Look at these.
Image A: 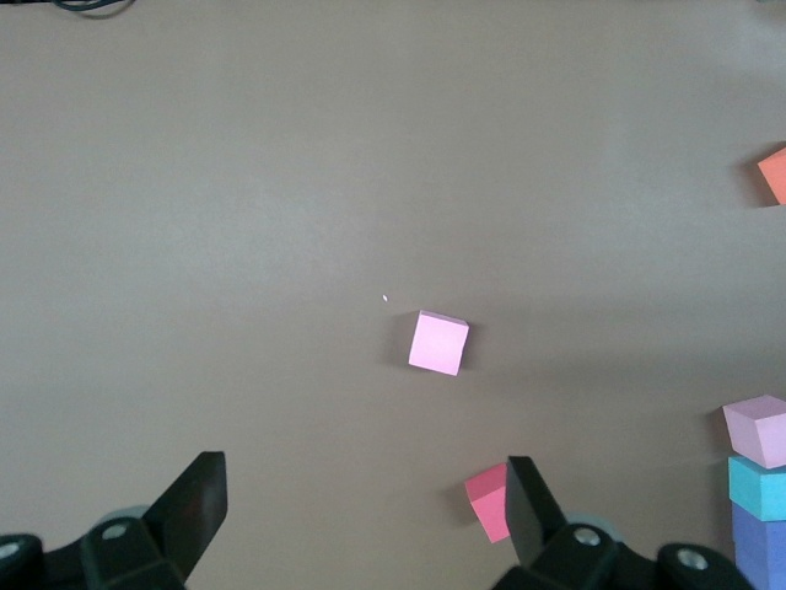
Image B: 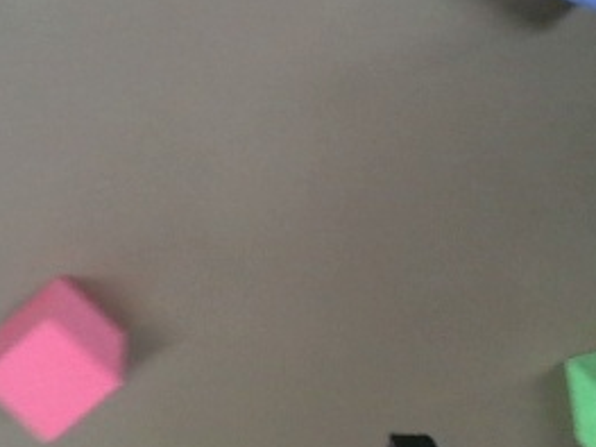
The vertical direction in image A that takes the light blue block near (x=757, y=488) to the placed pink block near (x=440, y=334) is up.
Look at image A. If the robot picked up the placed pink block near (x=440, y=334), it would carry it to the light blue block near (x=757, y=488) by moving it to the right in the frame.
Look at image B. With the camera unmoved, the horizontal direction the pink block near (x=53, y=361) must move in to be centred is right.
